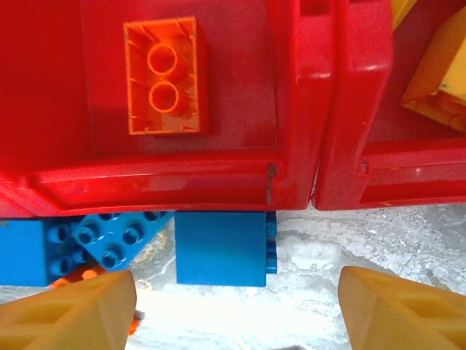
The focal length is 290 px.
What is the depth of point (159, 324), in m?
0.16
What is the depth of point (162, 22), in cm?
11.9
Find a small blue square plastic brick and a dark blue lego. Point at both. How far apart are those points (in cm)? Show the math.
Small blue square plastic brick: pixel (113, 237), depth ≈ 13.6 cm
Dark blue lego: pixel (226, 248), depth ≈ 11.8 cm
Gap in the image plane ≈ 5.5 cm
Depth gap = 13.6 - 11.8 = 1.8 cm
Distance = √(gap in the image plane² + depth gap²) = √(5.5² + 1.8²) = 5.8 cm
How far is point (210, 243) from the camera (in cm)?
11.8
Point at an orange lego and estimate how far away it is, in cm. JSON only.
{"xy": [165, 49], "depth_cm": 12.4}
